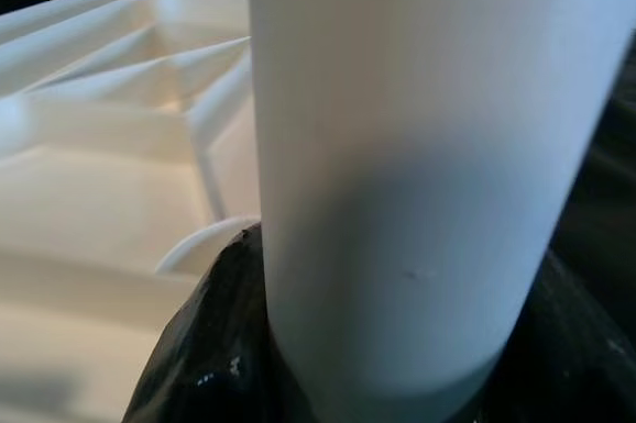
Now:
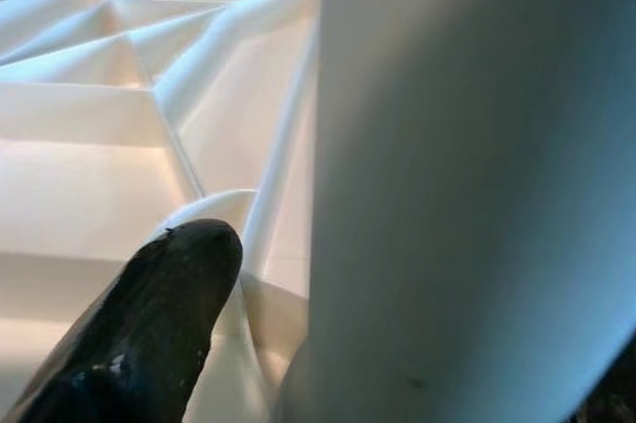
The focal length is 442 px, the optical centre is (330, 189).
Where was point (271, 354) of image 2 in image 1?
hidden
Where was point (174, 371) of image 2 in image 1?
on the gripper
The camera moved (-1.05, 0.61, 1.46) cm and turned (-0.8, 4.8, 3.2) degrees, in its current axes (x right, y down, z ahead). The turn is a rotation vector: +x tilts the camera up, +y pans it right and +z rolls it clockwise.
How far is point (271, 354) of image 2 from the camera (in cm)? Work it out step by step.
Match in image 1: hidden, so can't triangulate
Depth ≈ 10.2 cm
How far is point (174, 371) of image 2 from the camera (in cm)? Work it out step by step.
Match in image 1: it moves with the camera, so can't triangulate
Depth ≈ 6.5 cm
